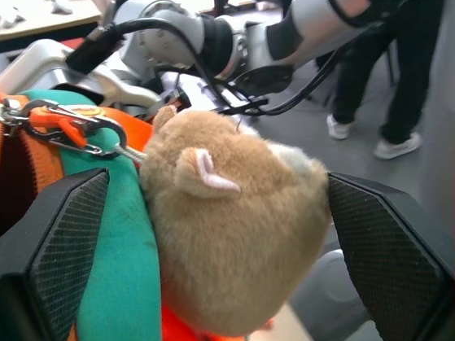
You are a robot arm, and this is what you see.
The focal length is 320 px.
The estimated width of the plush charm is 61 mm.
